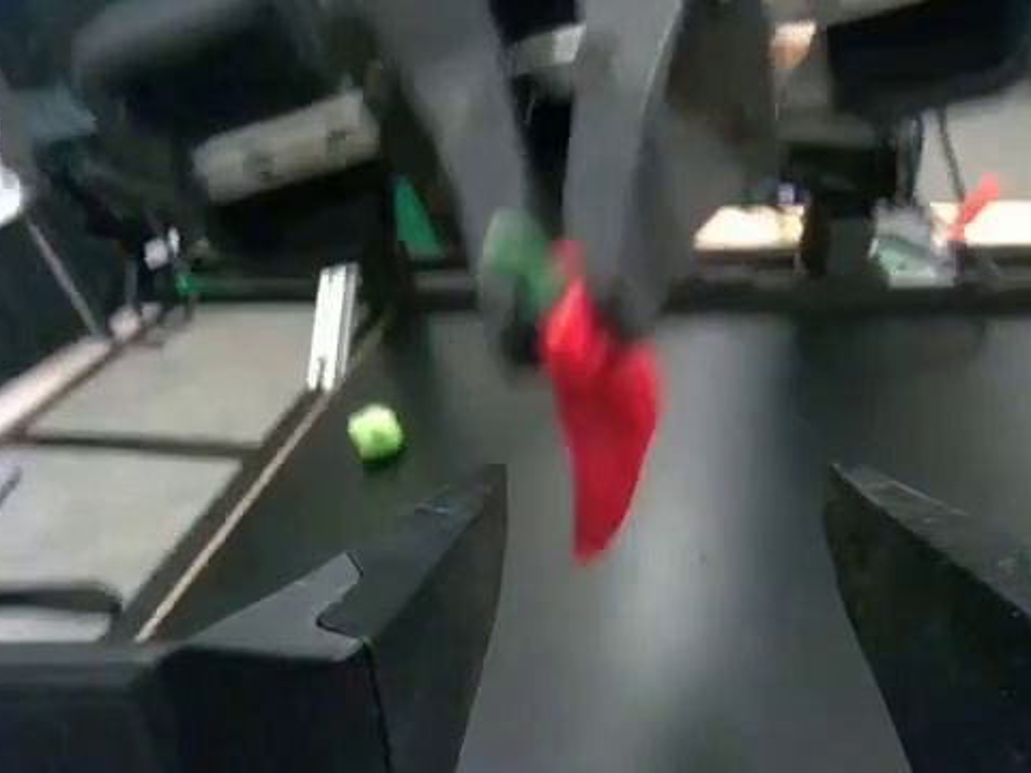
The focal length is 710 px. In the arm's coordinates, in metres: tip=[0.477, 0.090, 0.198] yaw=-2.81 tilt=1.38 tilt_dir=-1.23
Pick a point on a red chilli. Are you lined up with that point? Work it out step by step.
Red chilli: at (598, 419)
Going straight down, the gripper lands at: (684, 500)
Offset right in the picture: about -0.011 m
Offset up in the picture: about -0.006 m (as if seen from straight overhead; perspective puts the point's pixel above the landing spot)
Picture right, in the arm's axes = (cos(yaw), sin(yaw)) = (cos(-2.81), sin(-2.81)) = (-0.946, -0.326)
Picture up, in the arm's axes = (-sin(yaw), cos(yaw)) = (0.326, -0.946)
Move = offset right * picture right + offset up * picture up = -0.011 * (-0.946, -0.326) + (-0.006) * (0.326, -0.946) = (0.008, 0.009) m
Goal = tip + move = (0.477, 0.090) + (0.008, 0.009) = (0.485, 0.099) m
Distance to move = sqrt(0.008^2 + 0.009^2) = 0.012 m
Lined up (within 0.02 m)? 0.012 < 0.02, so yes
